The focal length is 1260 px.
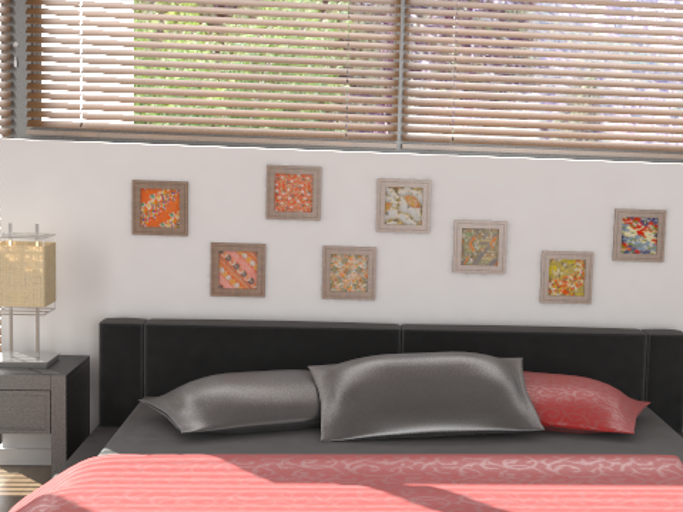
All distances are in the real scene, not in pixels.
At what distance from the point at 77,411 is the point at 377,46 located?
1.78 metres

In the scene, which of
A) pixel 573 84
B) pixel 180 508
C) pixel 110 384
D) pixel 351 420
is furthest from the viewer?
pixel 573 84

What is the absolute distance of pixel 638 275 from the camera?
4783 mm

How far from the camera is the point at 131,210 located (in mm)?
4769

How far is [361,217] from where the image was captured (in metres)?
4.77

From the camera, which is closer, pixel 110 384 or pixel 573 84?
pixel 110 384

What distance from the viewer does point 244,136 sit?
16.6 ft

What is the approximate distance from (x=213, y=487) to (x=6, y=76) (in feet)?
7.74

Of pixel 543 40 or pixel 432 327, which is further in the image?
pixel 543 40

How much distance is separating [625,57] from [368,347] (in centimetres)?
157

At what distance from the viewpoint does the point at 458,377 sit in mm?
4081

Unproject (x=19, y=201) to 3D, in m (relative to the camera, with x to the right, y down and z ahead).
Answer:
(-1.16, -0.19, 4.77)

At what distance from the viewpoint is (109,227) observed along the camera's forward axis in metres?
4.78

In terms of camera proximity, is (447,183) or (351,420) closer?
(351,420)

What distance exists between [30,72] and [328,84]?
1.13m

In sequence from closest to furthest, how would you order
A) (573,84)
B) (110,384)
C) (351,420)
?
(351,420)
(110,384)
(573,84)

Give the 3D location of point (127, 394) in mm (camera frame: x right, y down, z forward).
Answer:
(-760, 498, 4642)

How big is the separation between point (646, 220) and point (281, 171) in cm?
139

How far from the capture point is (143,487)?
324 centimetres

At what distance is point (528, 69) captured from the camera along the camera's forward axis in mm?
5004

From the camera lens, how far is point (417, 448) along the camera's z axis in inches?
153

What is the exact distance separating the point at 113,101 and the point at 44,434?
1.28 metres

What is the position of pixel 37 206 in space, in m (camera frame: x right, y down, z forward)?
(-1.09, -0.18, 4.77)
